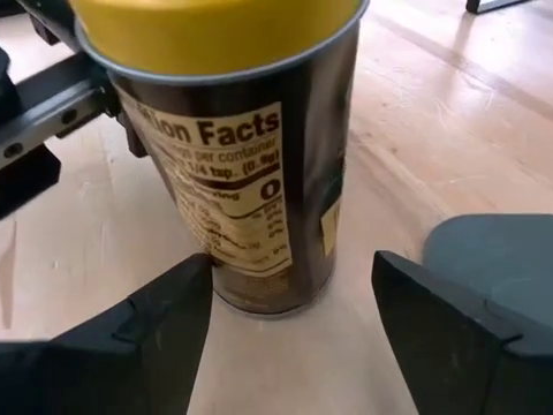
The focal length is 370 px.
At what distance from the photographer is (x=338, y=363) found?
116mm

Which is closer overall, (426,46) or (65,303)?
(65,303)

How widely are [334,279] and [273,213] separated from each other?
60 millimetres

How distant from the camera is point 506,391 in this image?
61mm

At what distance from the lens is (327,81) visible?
0.068 metres

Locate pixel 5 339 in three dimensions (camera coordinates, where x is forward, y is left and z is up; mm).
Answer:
(124, 93, -45)

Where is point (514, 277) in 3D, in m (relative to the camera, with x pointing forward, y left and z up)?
(0.127, -0.079, -0.023)

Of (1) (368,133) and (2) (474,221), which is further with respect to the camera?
(1) (368,133)

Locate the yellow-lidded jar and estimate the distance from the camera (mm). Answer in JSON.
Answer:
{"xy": [230, 151], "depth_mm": 70}

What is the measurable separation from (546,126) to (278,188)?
0.180m

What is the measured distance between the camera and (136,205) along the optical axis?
6.53 inches

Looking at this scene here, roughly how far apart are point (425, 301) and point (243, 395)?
2.42 inches

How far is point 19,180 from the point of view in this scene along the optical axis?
0.406ft

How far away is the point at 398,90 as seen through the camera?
22.3 cm

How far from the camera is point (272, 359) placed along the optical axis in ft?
0.385

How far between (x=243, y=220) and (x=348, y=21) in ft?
0.151

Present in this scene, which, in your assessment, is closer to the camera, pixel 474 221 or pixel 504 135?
pixel 474 221

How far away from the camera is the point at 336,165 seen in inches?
3.54
